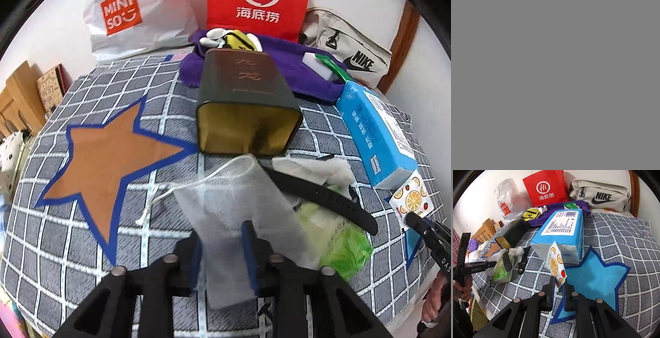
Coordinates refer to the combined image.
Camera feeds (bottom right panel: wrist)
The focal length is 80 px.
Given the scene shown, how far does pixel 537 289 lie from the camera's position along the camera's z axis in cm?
14.0

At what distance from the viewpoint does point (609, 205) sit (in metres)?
0.285

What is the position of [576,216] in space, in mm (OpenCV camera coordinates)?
(42, -100, 169)

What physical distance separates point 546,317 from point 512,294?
92 millimetres

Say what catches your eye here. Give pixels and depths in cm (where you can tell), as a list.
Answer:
- small orange-print packet (555,264): 11.1 cm
- Nike pouch (599,194)
- blue tissue pack (560,230): 14.1 cm

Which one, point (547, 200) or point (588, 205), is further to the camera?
point (547, 200)

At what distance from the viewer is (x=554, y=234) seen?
0.454ft

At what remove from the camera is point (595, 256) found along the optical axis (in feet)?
0.513

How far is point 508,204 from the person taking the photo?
0.337 m

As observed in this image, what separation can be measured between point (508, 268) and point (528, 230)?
196mm

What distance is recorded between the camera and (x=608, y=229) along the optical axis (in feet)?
0.613

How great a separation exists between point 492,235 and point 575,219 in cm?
107.4

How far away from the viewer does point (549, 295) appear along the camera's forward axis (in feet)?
0.250

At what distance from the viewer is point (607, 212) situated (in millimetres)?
289

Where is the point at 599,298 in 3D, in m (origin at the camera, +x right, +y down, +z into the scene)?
(0.041, 0.041, 0.066)

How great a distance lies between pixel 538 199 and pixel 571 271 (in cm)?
47.5

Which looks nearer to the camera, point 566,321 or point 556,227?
point 566,321

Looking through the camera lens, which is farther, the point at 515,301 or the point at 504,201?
the point at 504,201
